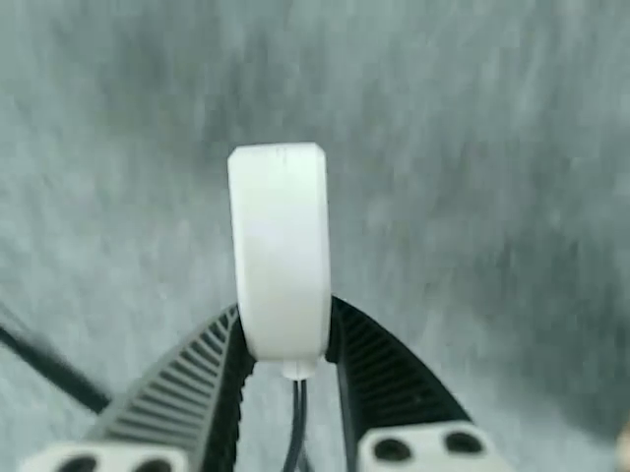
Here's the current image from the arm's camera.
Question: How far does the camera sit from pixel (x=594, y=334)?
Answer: The range from the camera to pixel (x=594, y=334) is 18.1 cm.

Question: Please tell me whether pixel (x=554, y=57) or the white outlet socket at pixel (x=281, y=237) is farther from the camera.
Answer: Of pixel (x=554, y=57) and the white outlet socket at pixel (x=281, y=237), the camera is farther from pixel (x=554, y=57).

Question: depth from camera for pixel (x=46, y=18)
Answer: From the lens, pixel (x=46, y=18) is about 16.7 cm away.

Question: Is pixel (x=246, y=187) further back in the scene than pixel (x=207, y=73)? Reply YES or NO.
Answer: NO

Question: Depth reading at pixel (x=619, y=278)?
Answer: Pixel (x=619, y=278) sits 17.4 cm from the camera.

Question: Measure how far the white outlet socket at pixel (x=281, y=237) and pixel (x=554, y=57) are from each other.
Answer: Going straight from the white outlet socket at pixel (x=281, y=237) to pixel (x=554, y=57) covers 12.1 cm.

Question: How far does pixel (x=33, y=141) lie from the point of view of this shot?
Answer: The estimated depth of pixel (x=33, y=141) from the camera is 18.4 cm.

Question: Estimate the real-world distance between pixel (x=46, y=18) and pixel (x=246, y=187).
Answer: As the crow flies, pixel (x=46, y=18) to pixel (x=246, y=187) is 12.9 cm.

